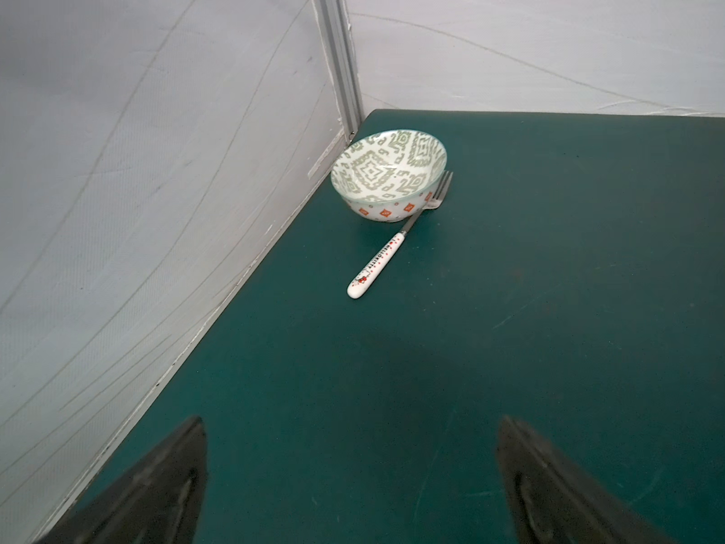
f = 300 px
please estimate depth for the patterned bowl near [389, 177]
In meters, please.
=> 0.371m
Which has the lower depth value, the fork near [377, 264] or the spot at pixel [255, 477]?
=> the spot at pixel [255, 477]
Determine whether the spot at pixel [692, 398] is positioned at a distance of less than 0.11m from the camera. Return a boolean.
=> false
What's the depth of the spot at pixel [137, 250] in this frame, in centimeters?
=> 28.4cm
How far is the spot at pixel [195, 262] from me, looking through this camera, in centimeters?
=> 34.2cm
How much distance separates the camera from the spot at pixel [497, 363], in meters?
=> 0.224m
